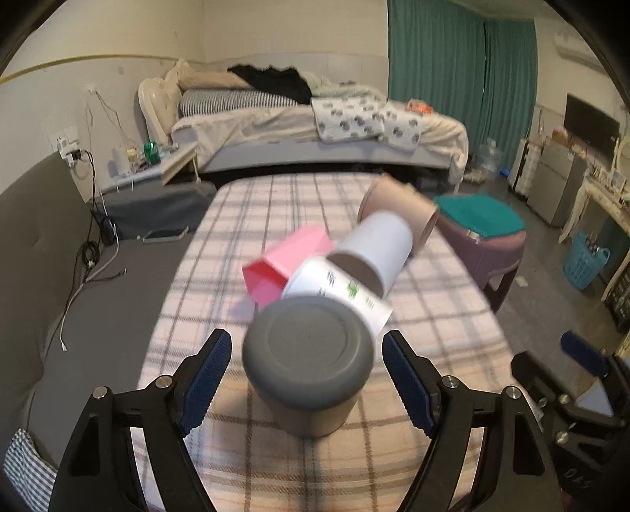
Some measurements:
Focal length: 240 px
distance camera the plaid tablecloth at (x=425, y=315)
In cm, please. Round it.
24 cm.
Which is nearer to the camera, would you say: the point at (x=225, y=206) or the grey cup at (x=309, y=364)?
The grey cup at (x=309, y=364).
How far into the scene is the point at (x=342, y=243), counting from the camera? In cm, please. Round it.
23 cm.
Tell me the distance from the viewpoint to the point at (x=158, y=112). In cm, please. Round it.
104 cm.
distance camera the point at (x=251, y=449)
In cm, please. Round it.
15 cm.
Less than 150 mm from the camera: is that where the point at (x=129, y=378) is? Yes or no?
No.
